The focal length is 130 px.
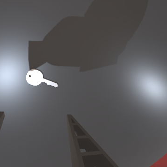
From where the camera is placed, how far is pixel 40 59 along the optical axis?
0.201 m

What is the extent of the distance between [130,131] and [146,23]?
10.04 inches

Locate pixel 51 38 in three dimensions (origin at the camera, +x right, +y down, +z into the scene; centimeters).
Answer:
(-4.6, -6.8, 19.4)

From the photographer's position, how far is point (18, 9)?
0.531 feet

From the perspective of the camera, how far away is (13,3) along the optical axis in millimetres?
156

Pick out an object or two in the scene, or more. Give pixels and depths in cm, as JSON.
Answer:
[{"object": "key", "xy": [38, 78], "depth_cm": 20.9}]

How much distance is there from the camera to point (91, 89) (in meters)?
0.247

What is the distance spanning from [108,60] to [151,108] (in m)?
0.189

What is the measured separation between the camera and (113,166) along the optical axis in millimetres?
86

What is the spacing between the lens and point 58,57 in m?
0.208

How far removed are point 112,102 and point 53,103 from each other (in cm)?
12.1

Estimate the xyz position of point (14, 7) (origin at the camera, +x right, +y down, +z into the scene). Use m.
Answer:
(-0.094, -0.116, 0.158)

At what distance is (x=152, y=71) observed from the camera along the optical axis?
27.3 cm

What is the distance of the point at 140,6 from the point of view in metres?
0.213
